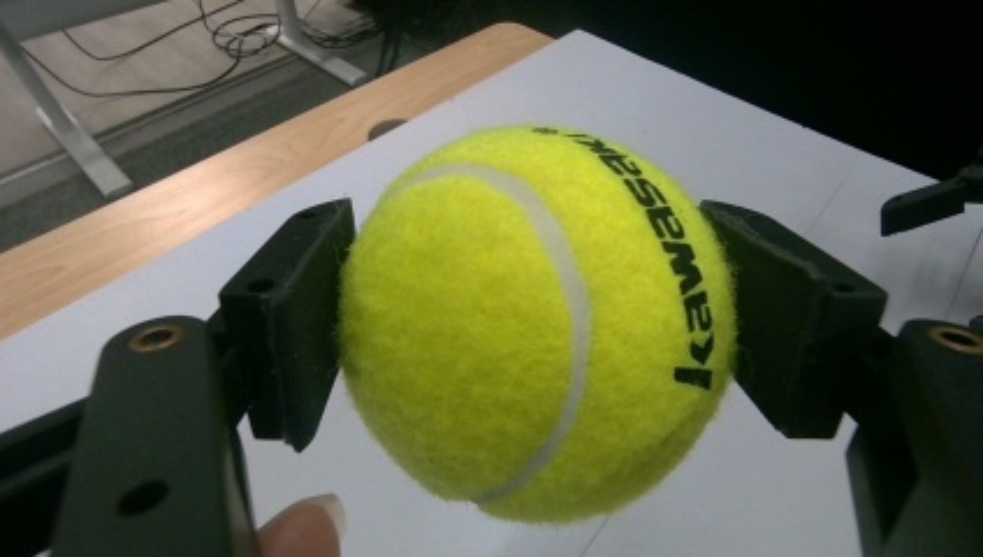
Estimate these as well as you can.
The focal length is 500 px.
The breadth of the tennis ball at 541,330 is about 68mm.
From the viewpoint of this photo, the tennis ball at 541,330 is 73mm away.
